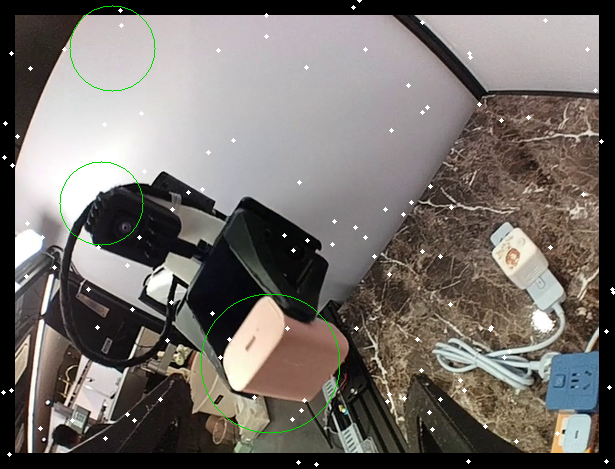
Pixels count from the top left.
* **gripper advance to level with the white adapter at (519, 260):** 0.23 m
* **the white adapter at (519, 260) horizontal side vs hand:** right
